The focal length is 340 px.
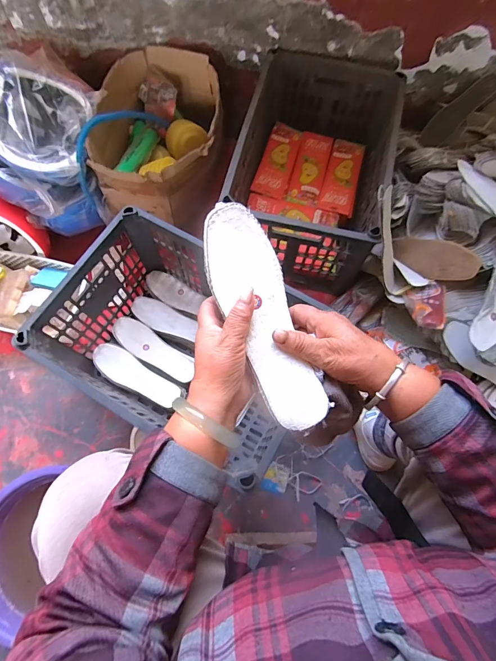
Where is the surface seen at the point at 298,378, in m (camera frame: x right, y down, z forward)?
(0.050, 0.048, 0.337)

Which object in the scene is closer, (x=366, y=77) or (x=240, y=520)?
(x=240, y=520)

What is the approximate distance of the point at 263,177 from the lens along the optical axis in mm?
938

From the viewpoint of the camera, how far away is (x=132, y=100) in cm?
90.2

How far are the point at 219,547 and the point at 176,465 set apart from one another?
0.686ft

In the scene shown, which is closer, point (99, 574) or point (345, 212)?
point (99, 574)

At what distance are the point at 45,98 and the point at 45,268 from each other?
15.28 inches

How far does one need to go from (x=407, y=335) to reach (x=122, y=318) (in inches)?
26.99

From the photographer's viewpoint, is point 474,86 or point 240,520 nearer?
point 240,520

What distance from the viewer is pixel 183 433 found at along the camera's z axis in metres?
0.301

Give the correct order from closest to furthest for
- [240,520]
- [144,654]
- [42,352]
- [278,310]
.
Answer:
1. [144,654]
2. [278,310]
3. [42,352]
4. [240,520]

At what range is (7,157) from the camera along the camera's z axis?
0.692 meters

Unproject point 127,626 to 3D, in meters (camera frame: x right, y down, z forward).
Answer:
(-0.088, 0.218, 0.249)

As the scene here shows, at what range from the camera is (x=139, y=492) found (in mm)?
284

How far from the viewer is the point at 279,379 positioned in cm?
33.8

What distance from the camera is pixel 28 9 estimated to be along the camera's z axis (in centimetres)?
79.0

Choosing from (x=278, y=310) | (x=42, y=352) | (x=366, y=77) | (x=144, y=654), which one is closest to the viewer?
(x=144, y=654)

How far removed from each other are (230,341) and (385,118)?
932mm

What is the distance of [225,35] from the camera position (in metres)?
0.828

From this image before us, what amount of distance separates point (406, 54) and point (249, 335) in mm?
948

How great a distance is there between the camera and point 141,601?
26.3cm

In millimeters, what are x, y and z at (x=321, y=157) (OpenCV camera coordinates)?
(213, -502, 982)

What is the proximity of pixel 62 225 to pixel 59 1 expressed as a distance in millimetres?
495
